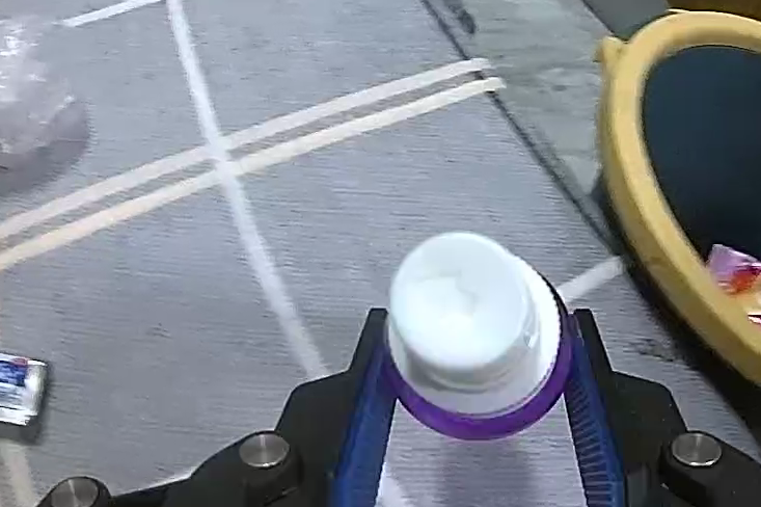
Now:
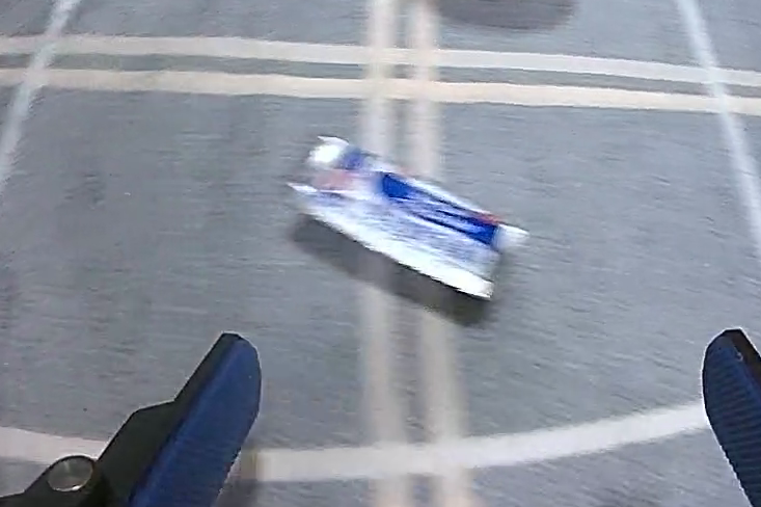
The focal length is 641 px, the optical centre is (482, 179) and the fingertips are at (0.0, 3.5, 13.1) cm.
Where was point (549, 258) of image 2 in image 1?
[84, 373]
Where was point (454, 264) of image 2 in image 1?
[3, 405]
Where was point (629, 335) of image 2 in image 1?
[152, 415]
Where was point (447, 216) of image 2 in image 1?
out of view
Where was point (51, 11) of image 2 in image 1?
out of view
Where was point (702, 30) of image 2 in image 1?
[208, 105]
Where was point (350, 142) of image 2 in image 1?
out of view
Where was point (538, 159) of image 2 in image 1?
[66, 294]
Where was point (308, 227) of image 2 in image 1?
out of view
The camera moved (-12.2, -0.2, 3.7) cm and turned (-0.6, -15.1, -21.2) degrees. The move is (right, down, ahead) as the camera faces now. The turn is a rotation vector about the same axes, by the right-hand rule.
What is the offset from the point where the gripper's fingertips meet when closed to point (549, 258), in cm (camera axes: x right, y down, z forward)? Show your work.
Same point in image 1: (84, 373)
Lens distortion: too large to triangulate
Estimated depth ≈ 18.0 cm
Right of the camera = (x - centre x) * depth / focal length = (549 - 482) * 18.0 / 641 = 1.9 cm
Down from the camera = (y - centre y) * depth / focal length = (258 - 179) * 18.0 / 641 = 2.2 cm
From the fingertips = (right, down, depth) - fingertips = (1.9, 2.2, 18.0) - (0.0, 3.5, 13.1) = (1.9, -1.3, 4.9) cm
Between the fingers? no
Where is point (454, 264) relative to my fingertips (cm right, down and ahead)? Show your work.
Same point in image 1: (3, 405)
Lens distortion: too large to triangulate
Estimated depth ≈ 16.1 cm
Right of the camera = (x - centre x) * depth / focal length = (454 - 482) * 16.1 / 641 = -0.7 cm
Down from the camera = (y - centre y) * depth / focal length = (264 - 179) * 16.1 / 641 = 2.1 cm
From the fingertips = (right, down, depth) - fingertips = (-0.7, 2.1, 16.1) - (0.0, 3.5, 13.1) = (-0.7, -1.4, 3.0) cm
Between the fingers? no
